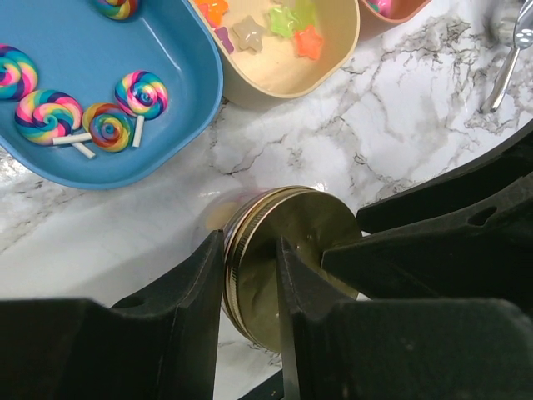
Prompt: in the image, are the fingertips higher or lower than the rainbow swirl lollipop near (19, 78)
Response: Lower

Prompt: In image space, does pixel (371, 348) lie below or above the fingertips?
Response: Below

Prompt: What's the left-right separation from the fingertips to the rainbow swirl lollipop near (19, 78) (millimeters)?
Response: Left 110 mm

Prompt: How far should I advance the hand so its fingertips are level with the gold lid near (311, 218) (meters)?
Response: 0.016 m

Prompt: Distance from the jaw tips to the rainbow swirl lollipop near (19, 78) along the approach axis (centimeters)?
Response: 6.1 cm

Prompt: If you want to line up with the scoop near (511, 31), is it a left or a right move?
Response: Right

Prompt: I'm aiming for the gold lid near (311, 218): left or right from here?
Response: Right

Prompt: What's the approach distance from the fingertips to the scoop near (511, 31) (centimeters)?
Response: 24.9 cm

